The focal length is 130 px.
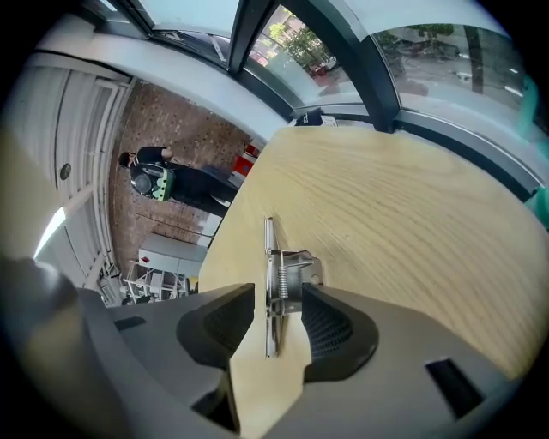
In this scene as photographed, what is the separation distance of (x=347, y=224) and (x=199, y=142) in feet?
8.210

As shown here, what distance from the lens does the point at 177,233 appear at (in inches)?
101.96

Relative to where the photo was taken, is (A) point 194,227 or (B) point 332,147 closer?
(B) point 332,147

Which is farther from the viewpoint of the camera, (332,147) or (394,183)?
(332,147)

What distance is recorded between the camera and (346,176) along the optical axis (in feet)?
0.395

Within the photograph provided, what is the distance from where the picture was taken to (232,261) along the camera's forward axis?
0.259m

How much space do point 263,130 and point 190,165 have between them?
163.4 centimetres

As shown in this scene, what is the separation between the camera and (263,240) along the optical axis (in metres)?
0.194

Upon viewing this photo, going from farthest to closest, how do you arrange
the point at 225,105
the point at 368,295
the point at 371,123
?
the point at 225,105 → the point at 371,123 → the point at 368,295

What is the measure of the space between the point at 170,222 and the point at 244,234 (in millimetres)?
3112

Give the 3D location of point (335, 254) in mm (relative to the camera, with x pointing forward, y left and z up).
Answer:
(106, -53, -31)

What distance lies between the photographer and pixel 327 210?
127 mm

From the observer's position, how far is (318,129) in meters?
0.178

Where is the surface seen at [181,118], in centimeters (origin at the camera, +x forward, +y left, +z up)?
(145.8, 148.5, 158.5)

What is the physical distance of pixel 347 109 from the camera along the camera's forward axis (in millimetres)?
528

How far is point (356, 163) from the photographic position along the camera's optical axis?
0.114m

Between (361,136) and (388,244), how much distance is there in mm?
119
